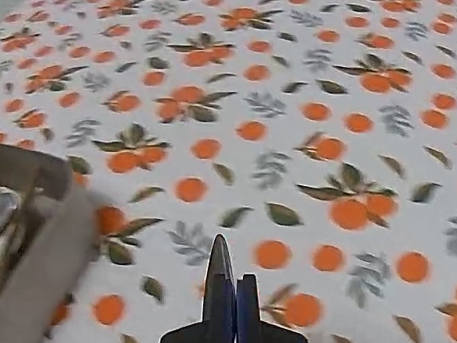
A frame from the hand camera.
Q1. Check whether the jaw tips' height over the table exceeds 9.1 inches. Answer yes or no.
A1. no

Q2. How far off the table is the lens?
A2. about 10.0 inches

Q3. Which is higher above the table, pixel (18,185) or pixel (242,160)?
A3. pixel (18,185)

